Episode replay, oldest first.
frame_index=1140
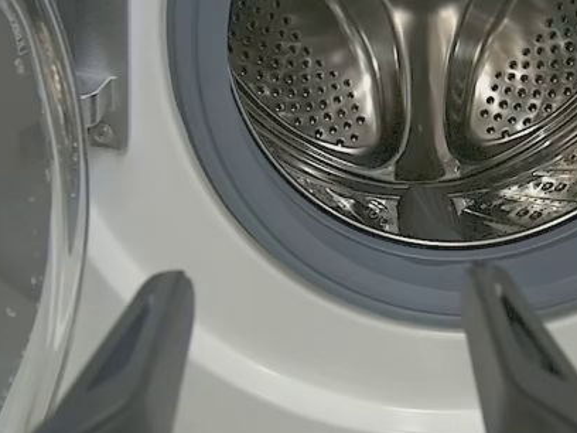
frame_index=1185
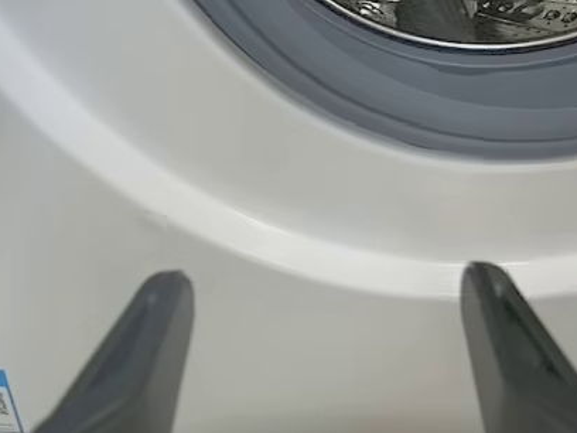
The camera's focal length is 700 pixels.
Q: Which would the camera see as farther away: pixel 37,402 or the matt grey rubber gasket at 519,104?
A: Pixel 37,402.
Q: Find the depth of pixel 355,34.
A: 298 mm.
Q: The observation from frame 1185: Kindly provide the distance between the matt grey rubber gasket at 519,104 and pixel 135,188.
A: 168 mm.
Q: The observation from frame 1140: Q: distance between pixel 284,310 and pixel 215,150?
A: 114 mm.
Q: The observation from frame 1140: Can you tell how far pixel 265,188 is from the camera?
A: 385 mm.
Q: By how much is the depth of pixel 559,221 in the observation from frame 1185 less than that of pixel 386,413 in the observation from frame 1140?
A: 115 mm.
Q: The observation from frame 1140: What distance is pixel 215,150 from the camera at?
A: 365 mm.
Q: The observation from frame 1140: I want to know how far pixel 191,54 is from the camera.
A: 332 mm.
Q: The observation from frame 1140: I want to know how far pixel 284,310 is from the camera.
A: 427 mm.
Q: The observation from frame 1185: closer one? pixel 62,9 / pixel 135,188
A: Pixel 62,9.
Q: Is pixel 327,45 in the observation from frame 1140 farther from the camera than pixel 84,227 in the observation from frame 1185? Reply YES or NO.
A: YES.
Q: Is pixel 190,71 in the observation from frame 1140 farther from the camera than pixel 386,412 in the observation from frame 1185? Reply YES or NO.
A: NO.
